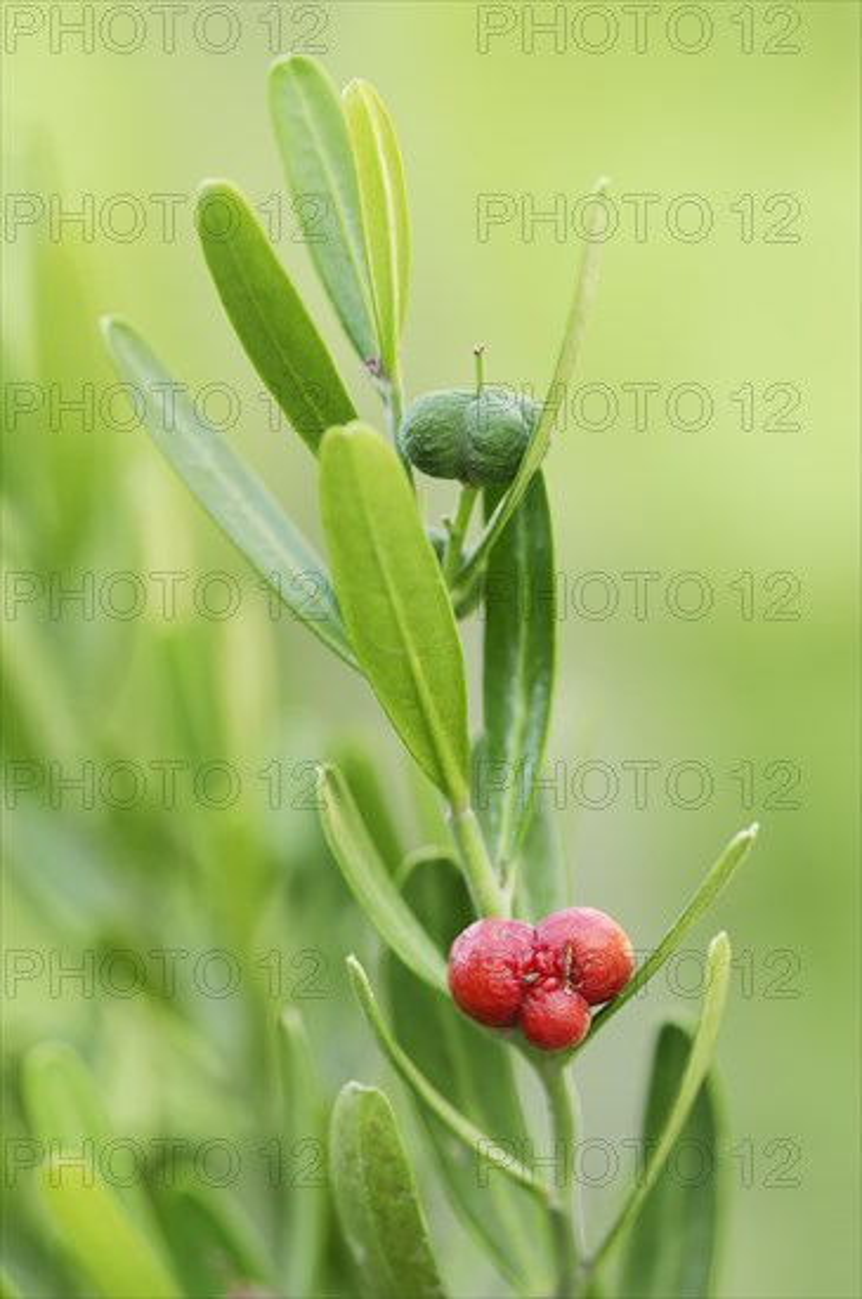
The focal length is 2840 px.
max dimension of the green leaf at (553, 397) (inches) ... 0.9
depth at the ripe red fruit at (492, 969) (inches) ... 6.2
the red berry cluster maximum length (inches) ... 0.4
